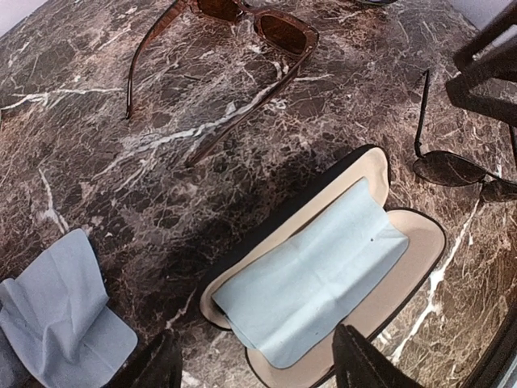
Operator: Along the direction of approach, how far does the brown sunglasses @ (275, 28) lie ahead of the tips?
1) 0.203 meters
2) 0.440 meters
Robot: 1
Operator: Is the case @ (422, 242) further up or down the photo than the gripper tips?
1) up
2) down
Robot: 1
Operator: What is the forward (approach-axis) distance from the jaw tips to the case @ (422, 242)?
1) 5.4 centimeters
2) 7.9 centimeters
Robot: 2
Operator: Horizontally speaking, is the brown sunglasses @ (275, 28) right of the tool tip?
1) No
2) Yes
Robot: 2
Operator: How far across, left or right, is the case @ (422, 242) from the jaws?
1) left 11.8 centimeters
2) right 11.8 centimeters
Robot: 2
